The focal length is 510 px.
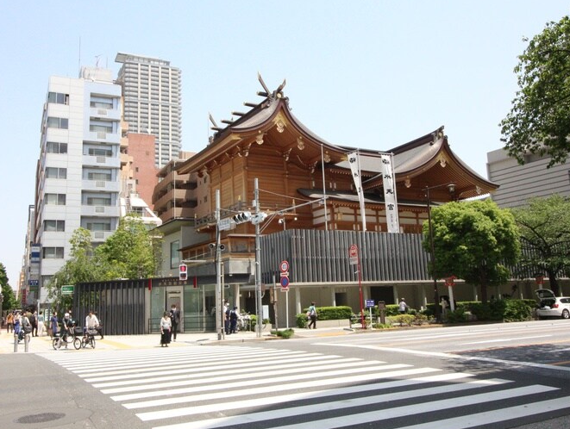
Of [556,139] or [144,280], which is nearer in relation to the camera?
[556,139]

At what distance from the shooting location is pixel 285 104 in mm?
40443

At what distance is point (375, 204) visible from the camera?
42.7m

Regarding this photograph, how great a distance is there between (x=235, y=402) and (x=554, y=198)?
48.7 metres

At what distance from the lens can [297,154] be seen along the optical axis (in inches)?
1701

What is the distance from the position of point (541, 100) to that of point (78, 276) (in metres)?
35.9

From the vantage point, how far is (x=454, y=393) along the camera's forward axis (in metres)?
9.15

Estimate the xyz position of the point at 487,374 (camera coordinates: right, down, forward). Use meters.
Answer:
(4.43, 3.49, 11.10)

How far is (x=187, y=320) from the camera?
32025mm

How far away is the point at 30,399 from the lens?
9.81 meters

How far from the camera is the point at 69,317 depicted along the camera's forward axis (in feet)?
86.8

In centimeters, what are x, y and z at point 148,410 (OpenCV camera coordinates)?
(-224, 322, 832)

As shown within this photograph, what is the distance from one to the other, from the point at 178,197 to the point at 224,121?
26520mm

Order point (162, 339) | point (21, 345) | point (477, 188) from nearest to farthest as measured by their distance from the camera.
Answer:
point (162, 339)
point (21, 345)
point (477, 188)

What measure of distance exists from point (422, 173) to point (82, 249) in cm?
3122

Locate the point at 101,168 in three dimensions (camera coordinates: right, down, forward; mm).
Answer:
(-23028, -5789, 63079)

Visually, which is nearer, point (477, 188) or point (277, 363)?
point (277, 363)

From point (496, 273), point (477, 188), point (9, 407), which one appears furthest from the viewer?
point (477, 188)

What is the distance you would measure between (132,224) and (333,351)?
35.2 metres

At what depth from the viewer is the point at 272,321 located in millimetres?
34541

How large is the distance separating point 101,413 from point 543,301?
35.5 meters

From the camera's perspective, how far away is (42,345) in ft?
89.5

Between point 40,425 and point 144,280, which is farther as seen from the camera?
point 144,280
